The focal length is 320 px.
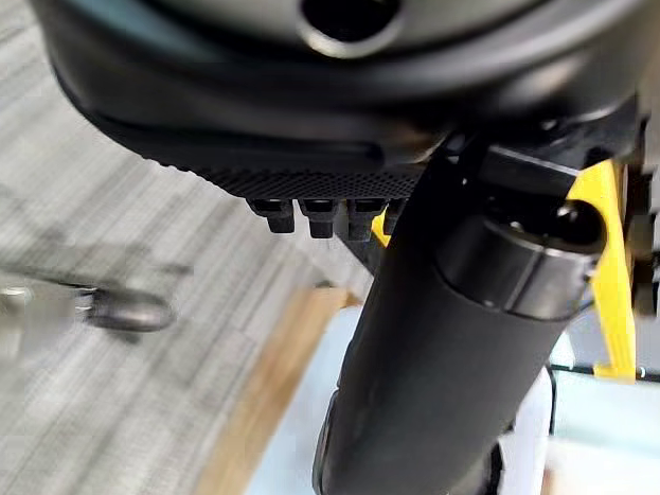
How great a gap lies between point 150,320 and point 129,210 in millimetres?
200

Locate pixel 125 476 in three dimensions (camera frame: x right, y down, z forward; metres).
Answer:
(-0.342, 0.384, 0.536)

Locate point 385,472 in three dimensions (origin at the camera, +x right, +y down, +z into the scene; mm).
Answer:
(16, 65, 90)

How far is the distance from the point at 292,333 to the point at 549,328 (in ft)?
2.10

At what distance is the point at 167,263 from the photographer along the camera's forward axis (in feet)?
2.03

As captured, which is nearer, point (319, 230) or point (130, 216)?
point (319, 230)

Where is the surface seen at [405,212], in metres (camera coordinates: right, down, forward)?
(0.018, -0.008, 0.075)

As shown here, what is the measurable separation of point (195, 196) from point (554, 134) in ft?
2.30

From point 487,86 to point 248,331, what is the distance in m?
0.73

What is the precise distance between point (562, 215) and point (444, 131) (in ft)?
0.10

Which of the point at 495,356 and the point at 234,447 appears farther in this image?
the point at 234,447

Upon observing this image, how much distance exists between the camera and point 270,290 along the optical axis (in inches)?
30.18

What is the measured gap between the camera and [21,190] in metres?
0.51

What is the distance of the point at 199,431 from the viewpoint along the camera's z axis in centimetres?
61.9

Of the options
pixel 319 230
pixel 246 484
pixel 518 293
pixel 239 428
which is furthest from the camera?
pixel 239 428

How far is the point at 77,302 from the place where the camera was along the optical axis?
1.658ft

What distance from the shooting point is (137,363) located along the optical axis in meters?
0.57

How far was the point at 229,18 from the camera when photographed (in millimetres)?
44

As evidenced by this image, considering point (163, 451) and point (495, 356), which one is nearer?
point (495, 356)

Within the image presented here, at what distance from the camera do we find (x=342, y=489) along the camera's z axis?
98 millimetres

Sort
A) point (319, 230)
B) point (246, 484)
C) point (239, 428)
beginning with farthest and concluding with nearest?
1. point (239, 428)
2. point (246, 484)
3. point (319, 230)

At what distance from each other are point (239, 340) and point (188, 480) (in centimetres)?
26.3

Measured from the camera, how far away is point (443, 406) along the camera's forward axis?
7.5cm
